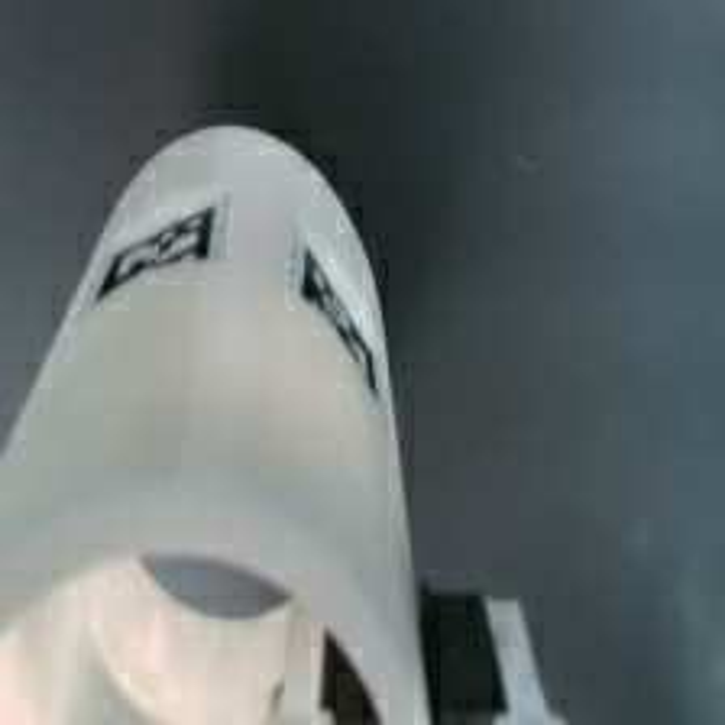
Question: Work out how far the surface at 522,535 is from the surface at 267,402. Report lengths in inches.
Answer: About 5.7 inches.

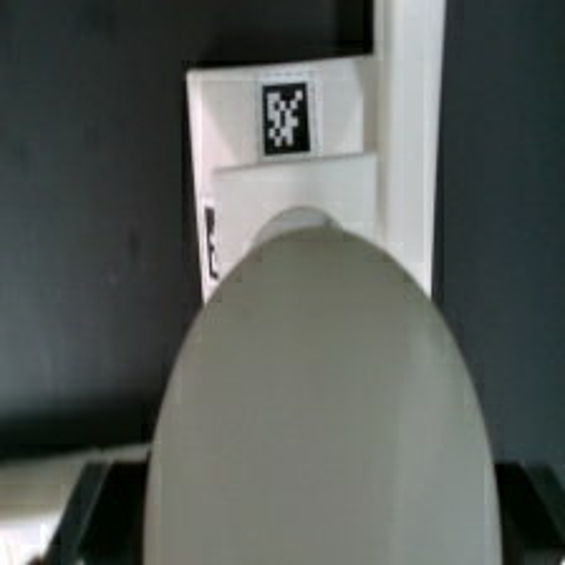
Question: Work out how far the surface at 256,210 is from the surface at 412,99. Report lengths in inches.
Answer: About 2.9 inches.

